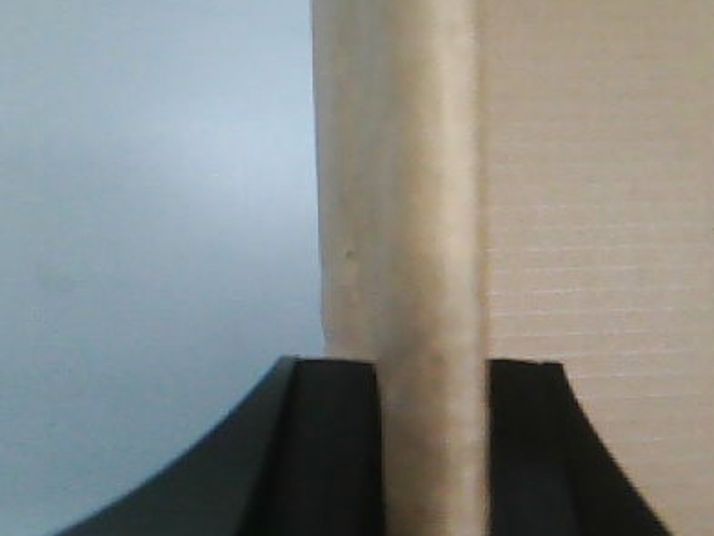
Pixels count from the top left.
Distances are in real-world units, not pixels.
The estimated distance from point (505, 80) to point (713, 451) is 15.4 cm.
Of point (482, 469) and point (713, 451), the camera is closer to point (482, 469).
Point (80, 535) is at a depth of 7.3 cm.
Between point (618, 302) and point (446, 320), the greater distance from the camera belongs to point (618, 302).
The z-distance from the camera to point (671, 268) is 31.9 cm.
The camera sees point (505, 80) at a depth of 32.7 cm.
